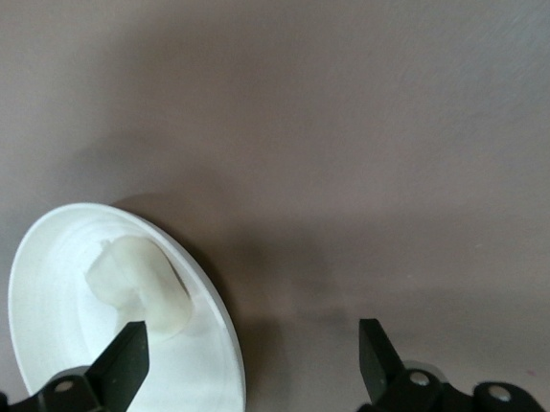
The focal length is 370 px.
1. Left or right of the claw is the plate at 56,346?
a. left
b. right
a
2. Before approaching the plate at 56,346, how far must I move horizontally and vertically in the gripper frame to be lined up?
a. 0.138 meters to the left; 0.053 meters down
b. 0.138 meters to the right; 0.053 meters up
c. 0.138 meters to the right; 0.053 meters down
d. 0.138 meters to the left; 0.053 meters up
a
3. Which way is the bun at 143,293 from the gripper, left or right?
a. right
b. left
b
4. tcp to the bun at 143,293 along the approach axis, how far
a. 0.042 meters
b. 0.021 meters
a
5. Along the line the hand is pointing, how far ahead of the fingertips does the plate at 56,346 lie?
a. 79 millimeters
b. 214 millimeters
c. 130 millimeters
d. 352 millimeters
a
